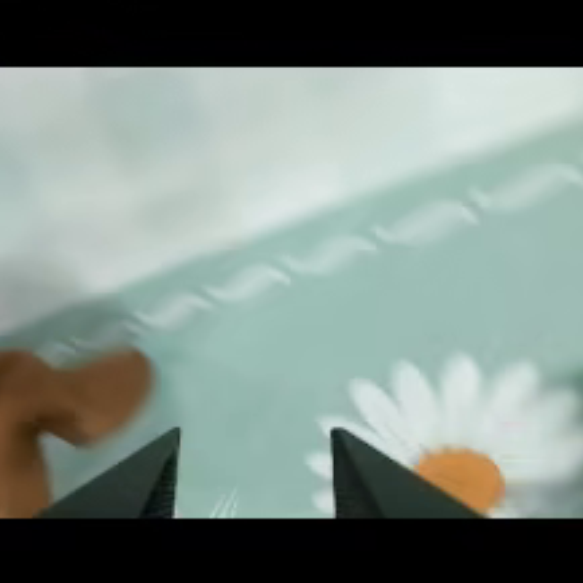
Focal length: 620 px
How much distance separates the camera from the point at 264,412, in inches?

11.0 in

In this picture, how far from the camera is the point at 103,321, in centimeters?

28.2 cm

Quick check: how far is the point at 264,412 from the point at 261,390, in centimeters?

1.1 cm

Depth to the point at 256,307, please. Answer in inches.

10.4 in

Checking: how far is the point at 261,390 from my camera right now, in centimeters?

27.6 cm

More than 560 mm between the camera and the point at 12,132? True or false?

False

